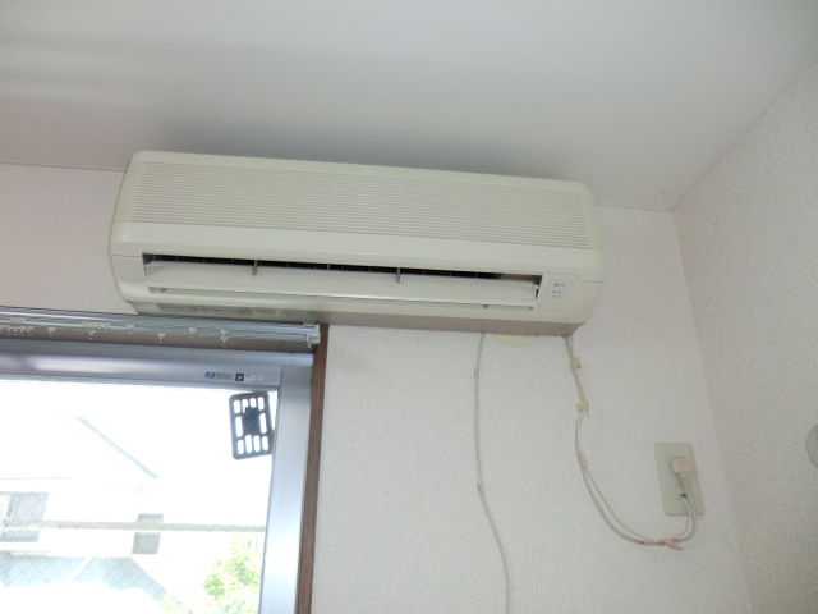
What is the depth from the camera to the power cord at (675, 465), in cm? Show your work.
Edge pixels: (566, 336), (680, 550)
Physical span parallel to the image plane ~ 41.8 cm
Span in pixels = sqrt((680 - 566)**2 + (550 - 336)**2) = 242 px
Focal length ~ 570 px
Distance from the camera = focal length * physical span / span in pixels = 570 * 41.8 / 242 = 98.5 cm
